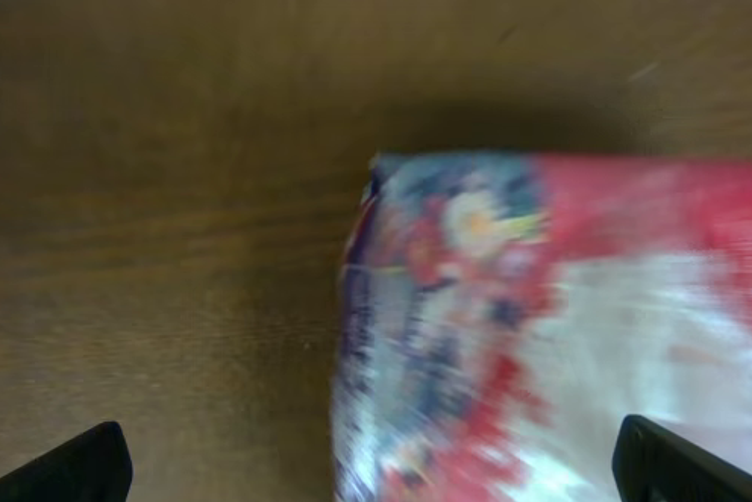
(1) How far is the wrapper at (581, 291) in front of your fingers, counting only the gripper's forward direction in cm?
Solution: 3.2 centimeters.
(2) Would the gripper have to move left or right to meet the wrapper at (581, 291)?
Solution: Right.
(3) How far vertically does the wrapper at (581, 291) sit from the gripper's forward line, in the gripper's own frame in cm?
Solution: Up: 1.7 centimeters.
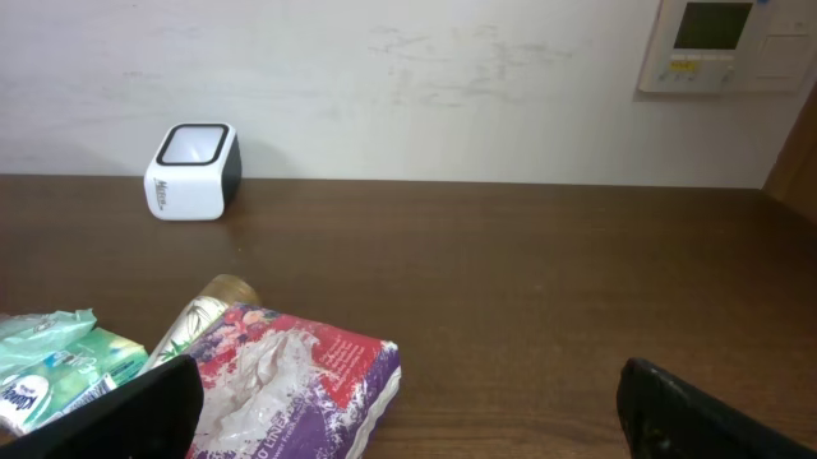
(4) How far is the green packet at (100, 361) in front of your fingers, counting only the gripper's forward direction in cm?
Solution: 13.8 centimeters.
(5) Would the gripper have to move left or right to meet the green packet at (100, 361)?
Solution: Left.
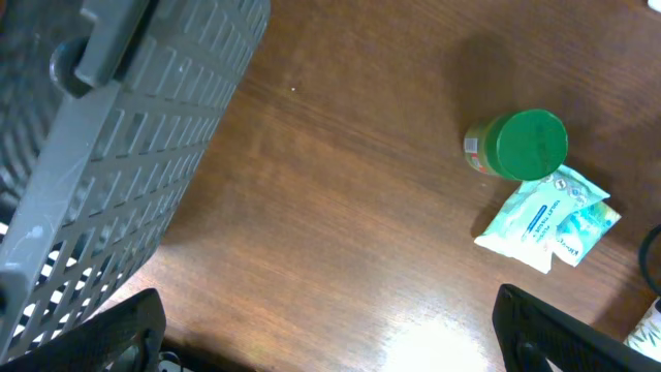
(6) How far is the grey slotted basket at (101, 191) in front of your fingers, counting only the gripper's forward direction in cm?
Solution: 9.3 centimeters.
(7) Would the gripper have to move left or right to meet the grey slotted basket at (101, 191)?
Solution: Left.
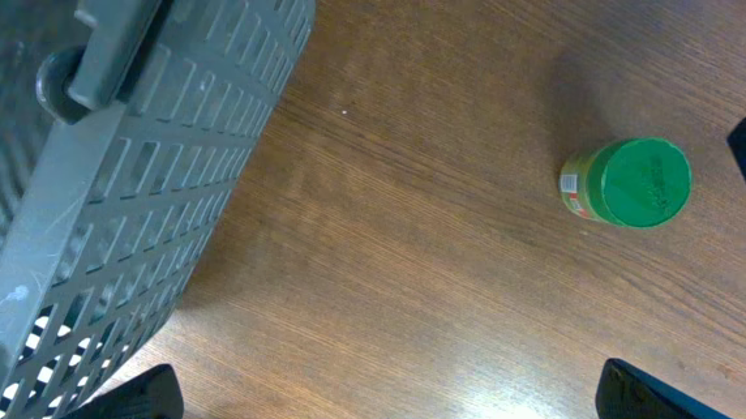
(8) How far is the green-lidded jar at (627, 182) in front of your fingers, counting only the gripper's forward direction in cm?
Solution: 22.0 centimeters.
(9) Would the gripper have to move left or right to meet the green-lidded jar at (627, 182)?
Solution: Right.
